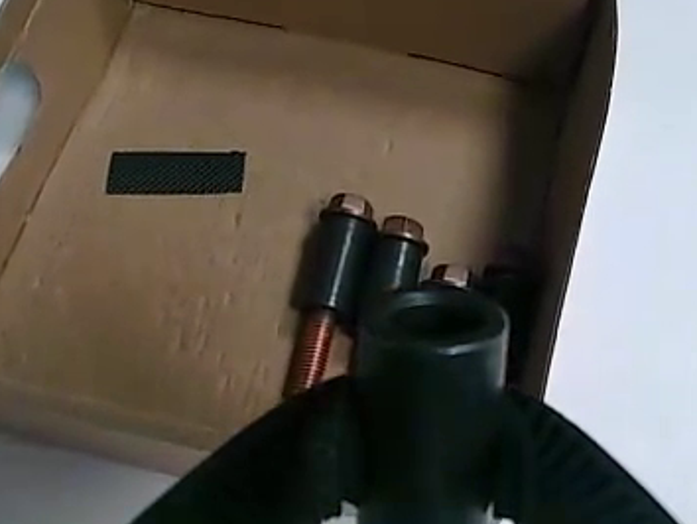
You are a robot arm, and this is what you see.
<question>I'm wondering how far the spot at pixel x=505, y=44 is from the sleeve at pixel x=432, y=400.
Options: 23.2cm | 13.7cm | 8.1cm</question>
<answer>23.2cm</answer>
<question>i need the depth for the spot at pixel x=347, y=223
Options: 30.4cm | 63.9cm | 44.1cm | 20.9cm</question>
<answer>30.4cm</answer>
<question>dist the spot at pixel x=571, y=24 to the spot at pixel x=595, y=38?
Options: 2.5cm | 10.8cm | 5.2cm | 1.2cm</question>
<answer>1.2cm</answer>
<question>Where along the depth axis is the spot at pixel x=505, y=44, counting from the camera?
Options: 70.0cm | 32.9cm</question>
<answer>32.9cm</answer>
<question>Can you measure the spot at pixel x=71, y=461 to the spot at pixel x=347, y=223?
Options: 3.5cm | 6.4cm | 1.9cm | 11.6cm</question>
<answer>11.6cm</answer>
